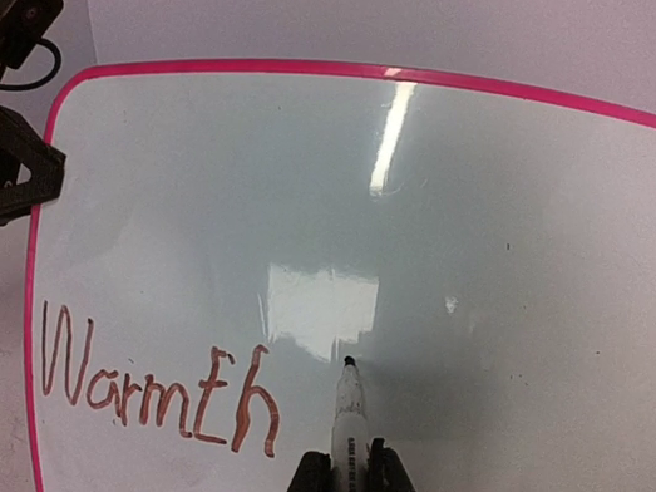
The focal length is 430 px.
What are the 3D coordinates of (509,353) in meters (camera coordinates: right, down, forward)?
(0.064, 0.038, 0.140)

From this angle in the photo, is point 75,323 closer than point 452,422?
No

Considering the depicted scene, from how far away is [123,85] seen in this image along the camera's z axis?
0.166 meters

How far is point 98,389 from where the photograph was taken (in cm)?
16.8

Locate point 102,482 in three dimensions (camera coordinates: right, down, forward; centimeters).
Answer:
(-10.9, 11.2, 16.7)

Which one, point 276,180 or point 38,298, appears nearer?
point 276,180

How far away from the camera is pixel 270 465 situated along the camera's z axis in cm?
15.4

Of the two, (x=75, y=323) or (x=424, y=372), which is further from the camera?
(x=75, y=323)

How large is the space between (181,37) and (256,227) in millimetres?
626

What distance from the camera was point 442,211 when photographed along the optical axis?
14.4cm

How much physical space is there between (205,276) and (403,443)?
0.096m

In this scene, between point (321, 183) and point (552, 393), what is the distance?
0.113 meters

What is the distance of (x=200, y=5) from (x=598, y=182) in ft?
2.114

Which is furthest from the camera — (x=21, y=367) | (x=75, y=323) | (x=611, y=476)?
(x=21, y=367)

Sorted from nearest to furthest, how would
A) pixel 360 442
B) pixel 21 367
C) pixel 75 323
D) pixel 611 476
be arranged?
pixel 360 442 → pixel 611 476 → pixel 75 323 → pixel 21 367

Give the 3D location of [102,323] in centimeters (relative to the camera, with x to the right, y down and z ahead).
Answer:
(-9.7, 3.3, 16.8)

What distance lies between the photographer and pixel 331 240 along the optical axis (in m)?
0.151

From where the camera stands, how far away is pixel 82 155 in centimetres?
17.0

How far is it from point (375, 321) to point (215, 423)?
0.076 metres

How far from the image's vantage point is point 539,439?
0.137 metres

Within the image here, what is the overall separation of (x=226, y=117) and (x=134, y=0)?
674mm

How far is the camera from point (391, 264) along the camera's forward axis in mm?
147

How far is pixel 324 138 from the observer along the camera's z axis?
15.1cm
